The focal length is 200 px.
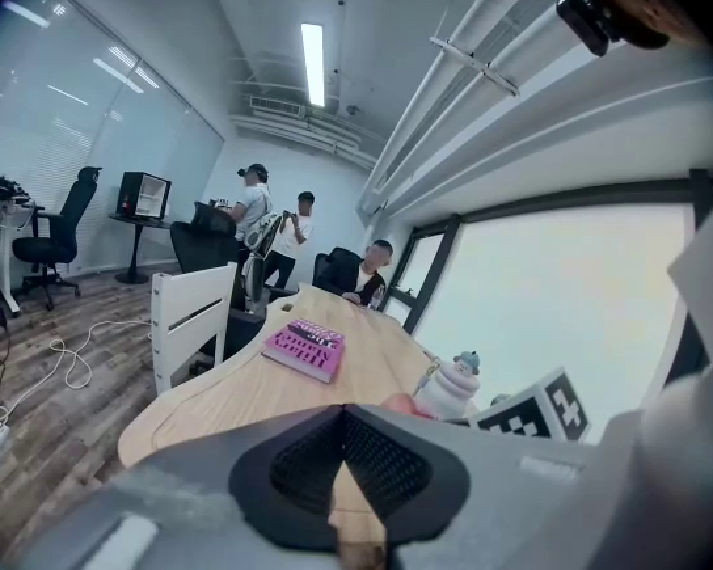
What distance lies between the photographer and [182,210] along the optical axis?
249.0 cm

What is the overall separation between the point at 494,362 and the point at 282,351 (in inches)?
42.44

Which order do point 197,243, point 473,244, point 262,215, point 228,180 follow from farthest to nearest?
1. point 228,180
2. point 262,215
3. point 473,244
4. point 197,243

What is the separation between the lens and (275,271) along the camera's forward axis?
2.781m

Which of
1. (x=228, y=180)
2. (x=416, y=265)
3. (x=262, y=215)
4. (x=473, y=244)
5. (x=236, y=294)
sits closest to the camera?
(x=236, y=294)

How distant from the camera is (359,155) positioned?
2.959 metres

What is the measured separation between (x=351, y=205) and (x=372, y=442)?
12.102 feet

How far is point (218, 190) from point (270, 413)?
4118 mm

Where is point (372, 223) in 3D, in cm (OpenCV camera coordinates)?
(26.9, -99.0, 314.0)

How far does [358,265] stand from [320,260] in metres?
0.432

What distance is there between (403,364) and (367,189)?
96.13 inches

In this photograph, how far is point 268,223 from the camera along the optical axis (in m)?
1.602

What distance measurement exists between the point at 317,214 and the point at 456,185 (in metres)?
2.534

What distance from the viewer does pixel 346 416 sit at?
0.297ft

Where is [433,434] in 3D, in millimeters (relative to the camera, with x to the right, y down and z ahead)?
(32, 58, 64)

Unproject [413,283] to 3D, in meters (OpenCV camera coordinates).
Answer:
(0.639, -0.019, 2.196)

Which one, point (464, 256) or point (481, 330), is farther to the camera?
point (464, 256)

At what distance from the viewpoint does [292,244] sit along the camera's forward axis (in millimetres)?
2482

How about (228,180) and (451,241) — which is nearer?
(451,241)

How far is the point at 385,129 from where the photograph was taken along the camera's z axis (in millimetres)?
2596

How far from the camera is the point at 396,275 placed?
2598 millimetres

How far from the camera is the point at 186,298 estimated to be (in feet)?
1.148
